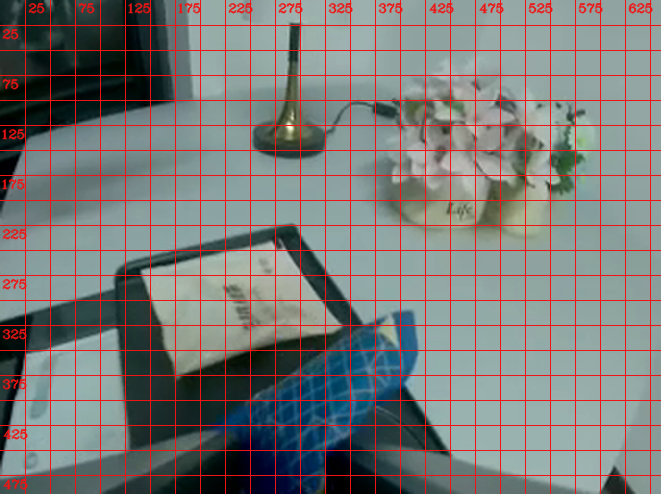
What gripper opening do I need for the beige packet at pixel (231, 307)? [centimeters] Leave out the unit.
9.4
